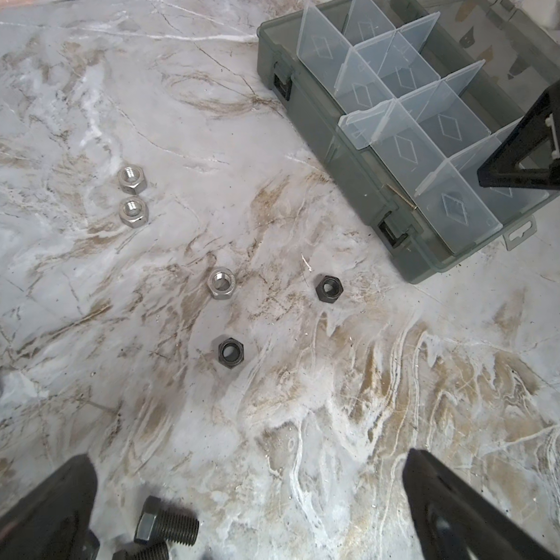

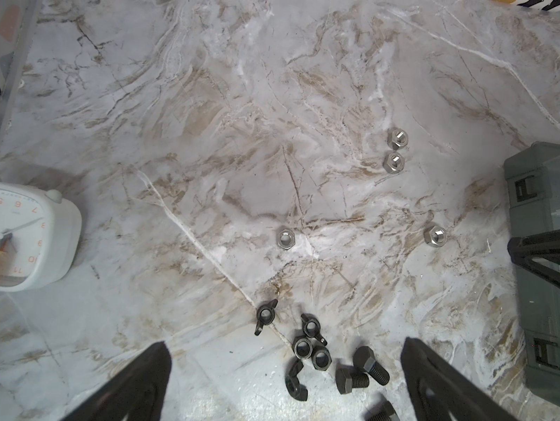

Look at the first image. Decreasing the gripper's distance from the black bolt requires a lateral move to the left.
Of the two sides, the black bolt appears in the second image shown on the right.
